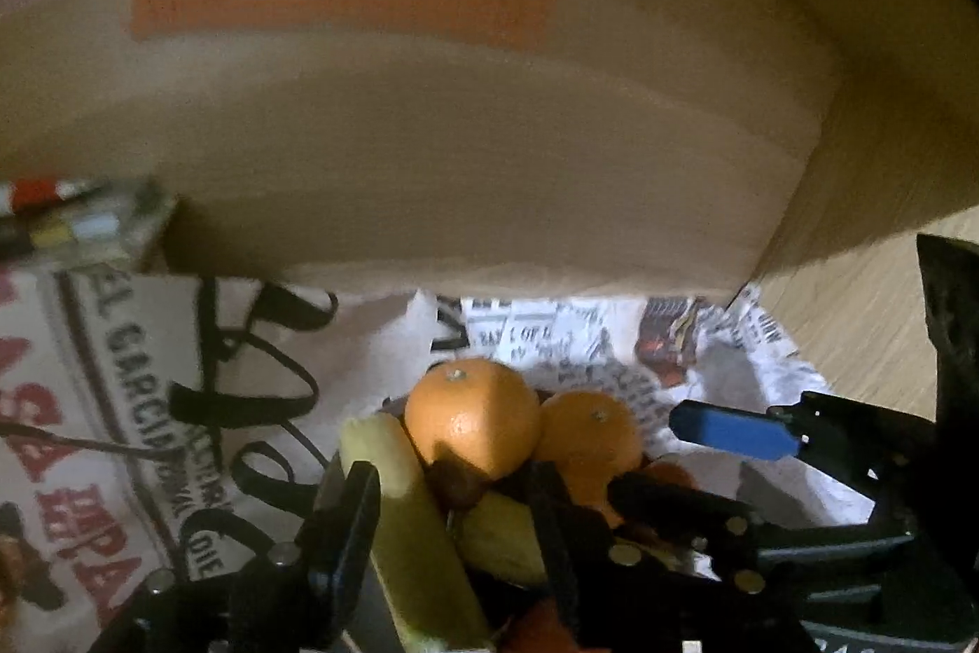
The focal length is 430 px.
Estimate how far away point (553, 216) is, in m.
0.266
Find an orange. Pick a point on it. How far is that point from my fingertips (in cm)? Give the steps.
Where the fingertips would meet: pixel (455, 476), depth: about 13.1 cm
Orange: pixel (473, 412), depth: about 19.0 cm
Forward = object depth - fingertip depth = 19.0 - 13.1 = 5.9 cm
Right of the fingertips: about 0.8 cm
Down from the fingertips: about -1.3 cm
Straight-line distance = sqrt(forward^2 + right^2 + down^2) = sqrt(5.9^2 + 0.8^2 + (-1.3)^2) = 6.1 cm
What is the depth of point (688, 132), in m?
0.240
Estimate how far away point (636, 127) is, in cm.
23.1
